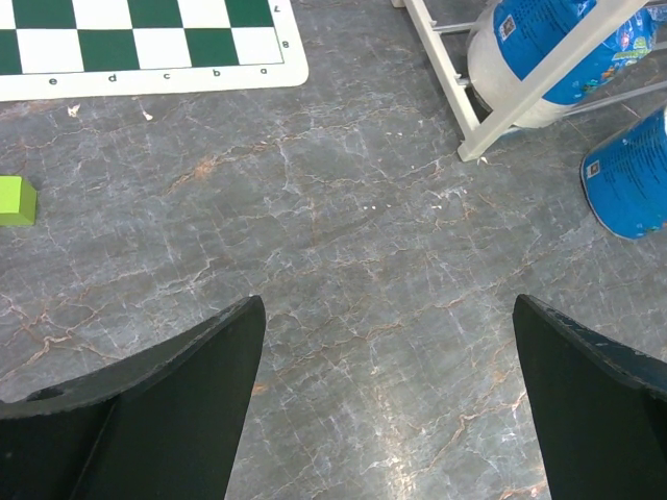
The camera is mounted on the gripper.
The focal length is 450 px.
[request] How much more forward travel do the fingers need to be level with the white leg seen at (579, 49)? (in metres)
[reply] 0.194 metres
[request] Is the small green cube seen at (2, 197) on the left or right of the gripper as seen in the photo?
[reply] Left
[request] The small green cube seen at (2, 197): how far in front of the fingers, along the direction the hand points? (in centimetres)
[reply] 11.8 centimetres
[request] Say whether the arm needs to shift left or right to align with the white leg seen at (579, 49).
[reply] Right
